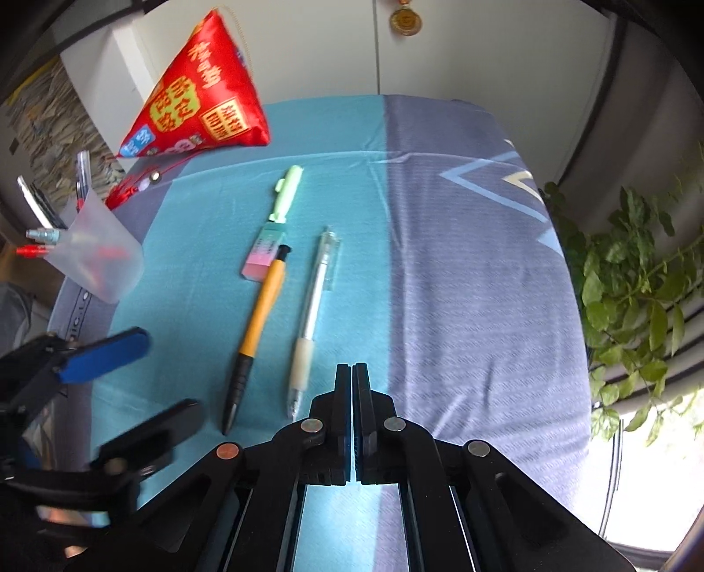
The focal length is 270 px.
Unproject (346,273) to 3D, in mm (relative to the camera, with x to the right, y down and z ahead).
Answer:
(-2, -18, 183)

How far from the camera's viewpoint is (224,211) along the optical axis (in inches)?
8.86

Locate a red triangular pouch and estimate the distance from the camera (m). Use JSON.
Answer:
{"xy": [198, 106], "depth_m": 0.205}

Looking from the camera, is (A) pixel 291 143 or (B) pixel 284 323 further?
(A) pixel 291 143

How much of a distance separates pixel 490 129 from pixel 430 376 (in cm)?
31.5

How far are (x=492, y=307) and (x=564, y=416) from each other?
9.3 centimetres

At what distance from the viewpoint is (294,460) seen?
6.4cm

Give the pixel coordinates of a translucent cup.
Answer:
[99,260]

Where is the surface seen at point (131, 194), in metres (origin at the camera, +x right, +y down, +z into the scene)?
(-0.309, -0.151, 0.269)

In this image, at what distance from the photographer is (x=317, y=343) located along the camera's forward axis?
0.536 ft

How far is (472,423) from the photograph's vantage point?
0.434ft

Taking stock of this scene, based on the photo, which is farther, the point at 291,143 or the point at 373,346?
the point at 291,143

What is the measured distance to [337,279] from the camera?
0.182 m

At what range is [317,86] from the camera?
1.497 ft

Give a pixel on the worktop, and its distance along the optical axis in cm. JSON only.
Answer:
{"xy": [462, 247], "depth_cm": 18.6}

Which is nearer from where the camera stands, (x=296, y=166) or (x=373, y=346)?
(x=373, y=346)

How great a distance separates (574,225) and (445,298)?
491 mm

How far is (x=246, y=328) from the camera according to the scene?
0.562 ft

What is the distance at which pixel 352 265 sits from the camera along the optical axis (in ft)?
0.609

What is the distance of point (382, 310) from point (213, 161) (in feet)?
0.892
